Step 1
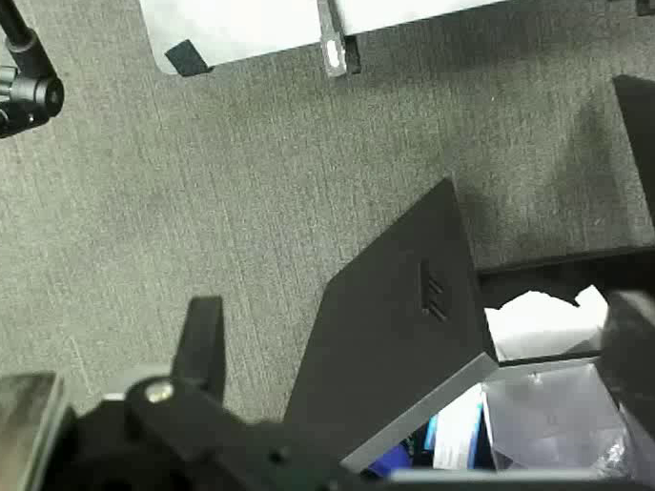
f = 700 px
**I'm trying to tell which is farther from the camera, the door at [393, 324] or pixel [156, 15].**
The door at [393, 324] sits farther back.

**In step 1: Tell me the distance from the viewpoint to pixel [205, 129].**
Maybe 1.46 m.

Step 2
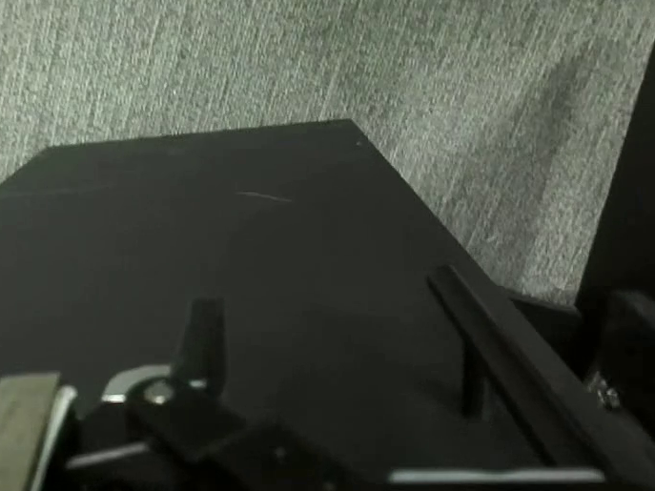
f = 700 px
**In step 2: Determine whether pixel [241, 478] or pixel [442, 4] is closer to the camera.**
It's pixel [241, 478].

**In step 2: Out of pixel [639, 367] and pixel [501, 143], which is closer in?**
It looks like pixel [639, 367] is nearer.

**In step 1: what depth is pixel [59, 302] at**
1.64 m, roughly.

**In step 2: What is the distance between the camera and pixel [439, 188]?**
About 0.87 m.

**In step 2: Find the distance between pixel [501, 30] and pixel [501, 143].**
Approximately 0.13 m.

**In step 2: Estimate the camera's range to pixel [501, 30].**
0.81 m from the camera.

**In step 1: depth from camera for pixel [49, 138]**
I'd estimate 1.51 m.

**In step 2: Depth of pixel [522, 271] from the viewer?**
It's about 0.91 m away.

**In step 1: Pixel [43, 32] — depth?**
Maybe 1.44 m.

